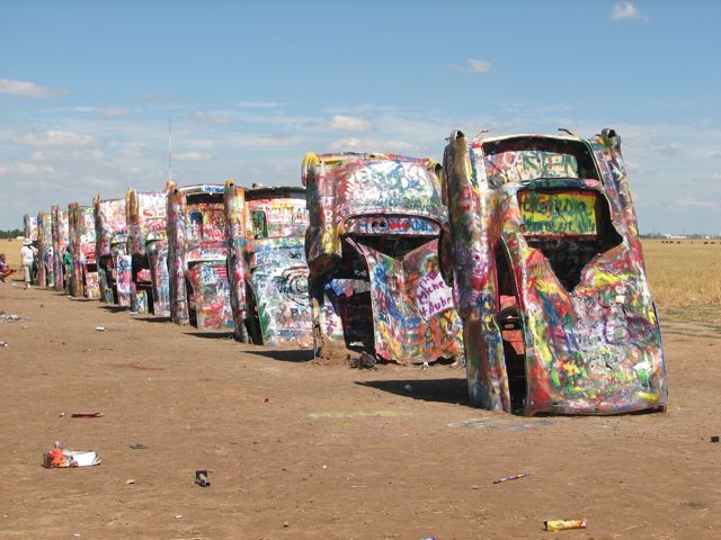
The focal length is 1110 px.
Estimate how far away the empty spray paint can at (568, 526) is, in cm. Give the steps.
Opposite edges: (544, 526), (587, 523)
Physical span ≈ 23.6 cm
Span in the image = √((587 − 544)² + (526 − 523)²) = 43 px
Distance from the camera = focal length × physical span ÷ span in the image = 1110 × 23.6 ÷ 43 = 609.2 cm
